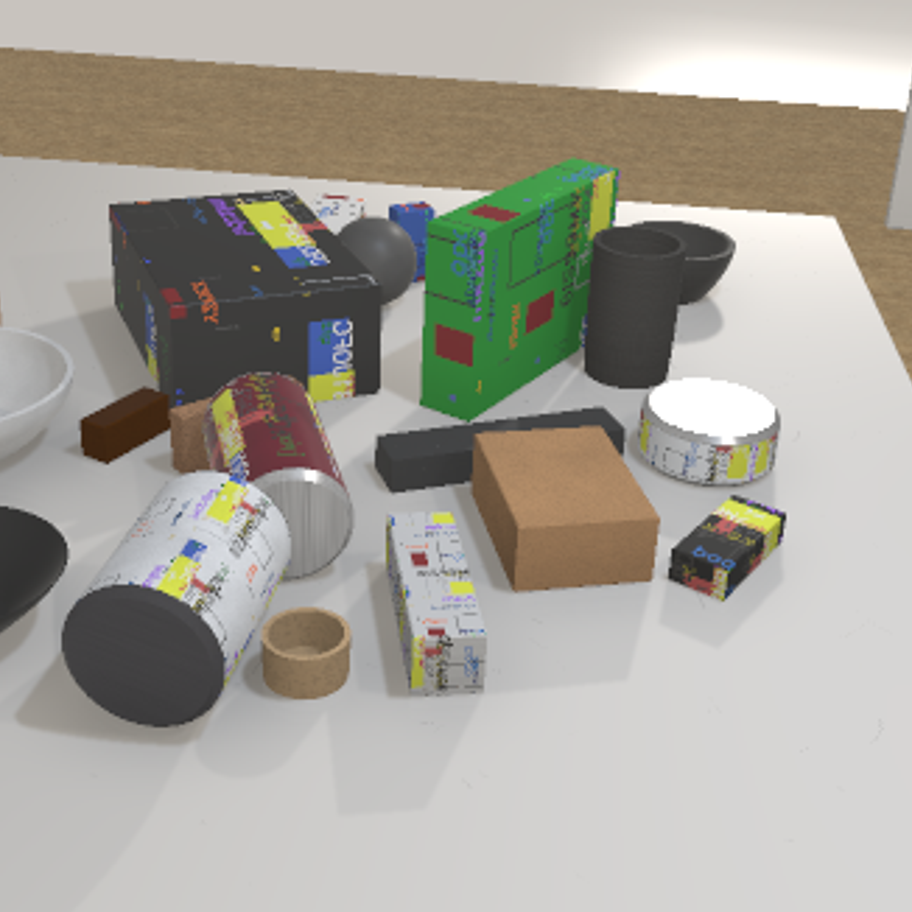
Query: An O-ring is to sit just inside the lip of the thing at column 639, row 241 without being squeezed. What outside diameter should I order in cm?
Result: 5
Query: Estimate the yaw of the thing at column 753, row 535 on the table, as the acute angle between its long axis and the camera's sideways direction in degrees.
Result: 54
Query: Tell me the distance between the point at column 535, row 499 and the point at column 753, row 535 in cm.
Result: 12
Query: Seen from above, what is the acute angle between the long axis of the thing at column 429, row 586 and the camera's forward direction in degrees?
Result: 10
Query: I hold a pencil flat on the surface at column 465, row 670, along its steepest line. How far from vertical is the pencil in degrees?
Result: 0
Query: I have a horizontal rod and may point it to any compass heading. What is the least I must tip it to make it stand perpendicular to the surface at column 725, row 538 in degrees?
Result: 90
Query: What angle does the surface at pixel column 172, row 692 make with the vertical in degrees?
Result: 0
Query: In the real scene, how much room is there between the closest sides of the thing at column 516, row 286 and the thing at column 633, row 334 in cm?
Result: 1
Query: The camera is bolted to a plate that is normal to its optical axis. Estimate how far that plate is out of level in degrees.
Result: 61
